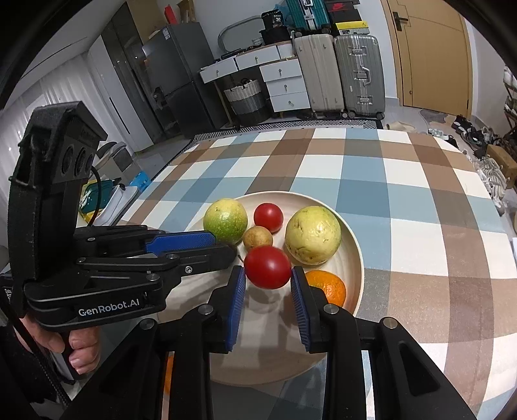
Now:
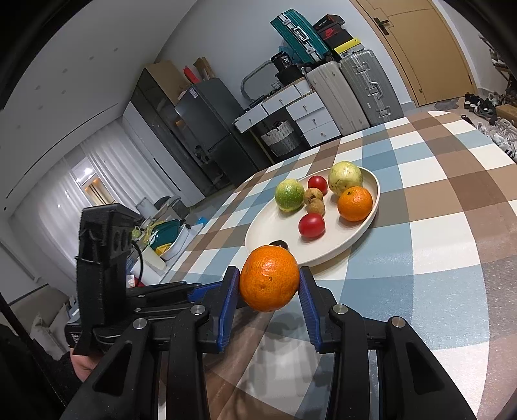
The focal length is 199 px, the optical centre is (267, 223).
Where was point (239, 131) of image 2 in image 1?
[203, 81]
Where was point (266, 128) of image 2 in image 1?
[232, 83]
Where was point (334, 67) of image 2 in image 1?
[328, 40]
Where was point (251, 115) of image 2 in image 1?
[220, 66]
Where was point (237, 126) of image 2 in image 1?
[202, 76]
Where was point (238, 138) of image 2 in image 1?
[199, 89]
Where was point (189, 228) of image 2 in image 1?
[123, 189]
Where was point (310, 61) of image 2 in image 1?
[303, 27]
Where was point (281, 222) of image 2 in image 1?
hidden
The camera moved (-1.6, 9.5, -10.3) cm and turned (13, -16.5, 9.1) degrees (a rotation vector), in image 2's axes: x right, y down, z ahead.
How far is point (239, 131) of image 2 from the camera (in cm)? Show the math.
In image 1: (203, 81)
Lens distortion: too large to triangulate
Depth by eye ≈ 206.5 cm
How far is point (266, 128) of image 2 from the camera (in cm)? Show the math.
In image 1: (232, 83)
Lens distortion: too large to triangulate
Depth by eye ≈ 222.1 cm
